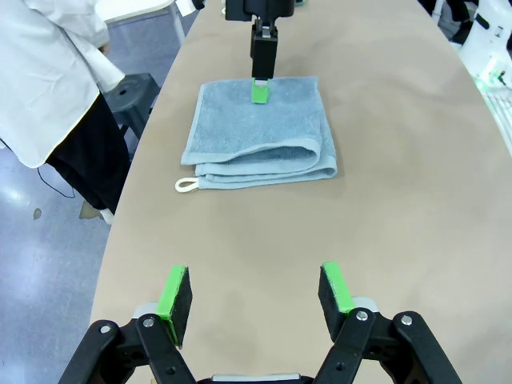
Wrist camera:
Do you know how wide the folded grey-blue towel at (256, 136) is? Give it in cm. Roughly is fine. 20 cm.
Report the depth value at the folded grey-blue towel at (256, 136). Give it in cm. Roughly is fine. 39 cm.
